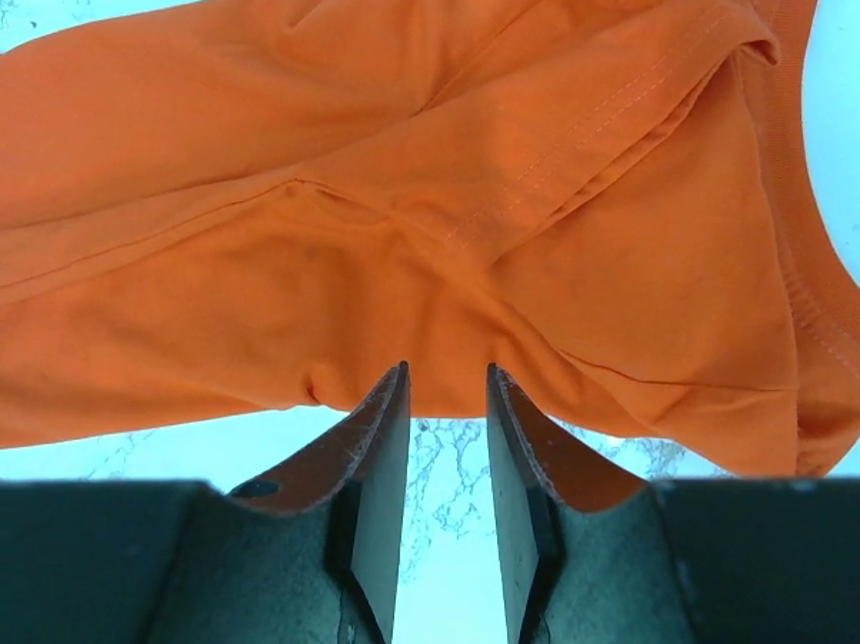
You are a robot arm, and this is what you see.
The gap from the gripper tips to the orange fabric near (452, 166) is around 0.108 m.
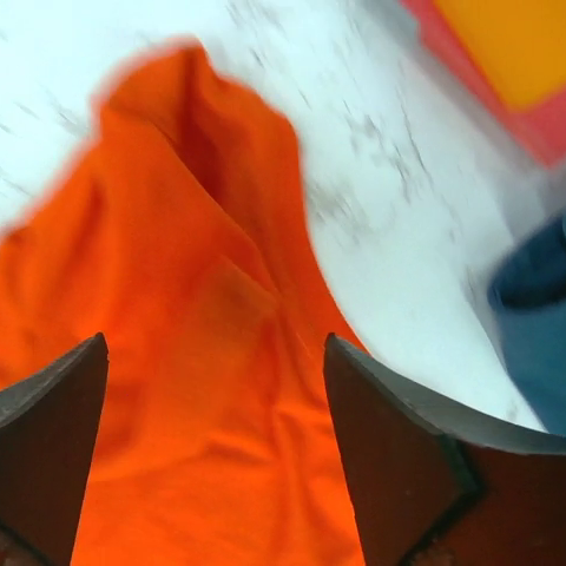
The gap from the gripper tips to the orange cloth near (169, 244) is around 0.082 m.
